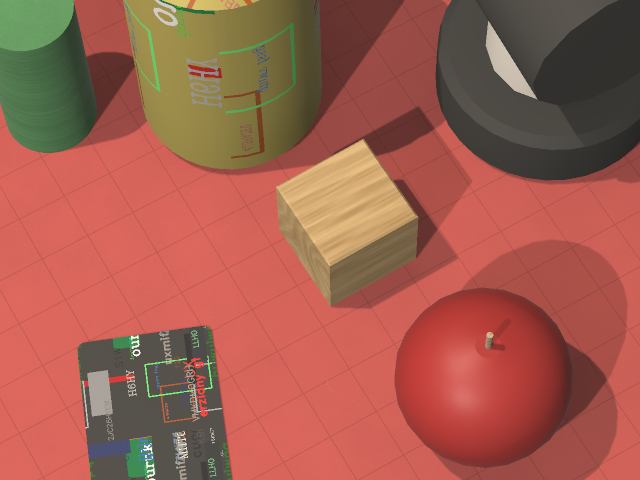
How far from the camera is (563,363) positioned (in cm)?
81.4

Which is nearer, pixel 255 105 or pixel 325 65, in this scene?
pixel 255 105

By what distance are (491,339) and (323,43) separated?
0.192 meters

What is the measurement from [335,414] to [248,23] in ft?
0.535

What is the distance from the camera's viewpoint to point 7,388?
866mm

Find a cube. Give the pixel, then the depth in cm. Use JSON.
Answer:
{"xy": [347, 222], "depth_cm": 85.0}

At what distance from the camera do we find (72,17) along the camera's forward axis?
0.842 metres

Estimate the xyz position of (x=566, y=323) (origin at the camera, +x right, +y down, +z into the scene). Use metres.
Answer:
(0.099, 0.033, 0.875)

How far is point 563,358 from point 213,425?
14.2 centimetres

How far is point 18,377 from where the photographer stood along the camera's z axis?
34.18 inches

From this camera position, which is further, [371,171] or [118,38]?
[118,38]

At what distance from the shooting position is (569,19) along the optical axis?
31.30 inches

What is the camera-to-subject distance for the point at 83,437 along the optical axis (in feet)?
2.811

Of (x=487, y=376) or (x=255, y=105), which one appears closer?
(x=487, y=376)

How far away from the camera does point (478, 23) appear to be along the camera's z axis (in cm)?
89.4

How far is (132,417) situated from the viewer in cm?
85.9

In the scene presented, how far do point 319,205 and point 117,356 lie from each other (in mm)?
102

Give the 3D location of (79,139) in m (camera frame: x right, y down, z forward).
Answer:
(-0.100, -0.042, 0.910)
